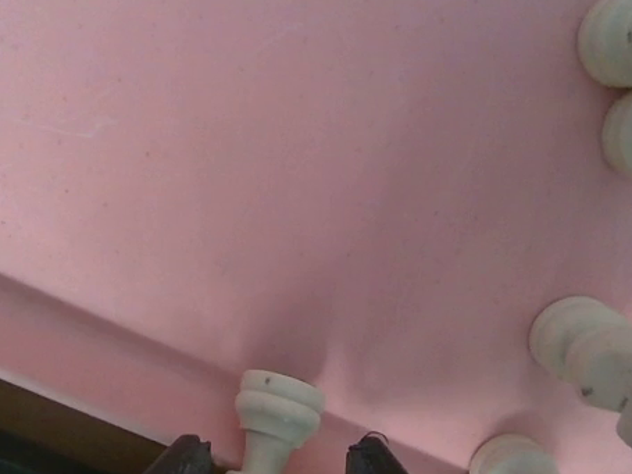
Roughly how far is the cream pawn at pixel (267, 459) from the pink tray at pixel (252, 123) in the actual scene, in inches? About 2.2 in.
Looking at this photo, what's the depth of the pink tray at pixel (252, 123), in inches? I'd say 3.7 in.
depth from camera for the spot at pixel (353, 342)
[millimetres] Roughly 104 mm from the viewpoint.
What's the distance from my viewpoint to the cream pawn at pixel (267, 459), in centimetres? Roughly 8.8 cm.
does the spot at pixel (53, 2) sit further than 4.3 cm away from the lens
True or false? true
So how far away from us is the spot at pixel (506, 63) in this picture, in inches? It's roughly 3.8 in from the lens.
